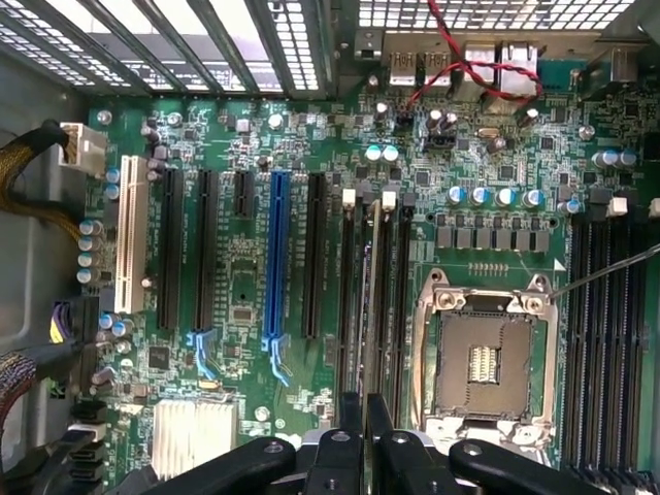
the empty CPU socket breadth: 4.8 cm.
the ram distance from lens: 22.3 cm.
the motherboard seen at (246, 279) to the ram seen at (366, 299) straight line: 6.8 cm.
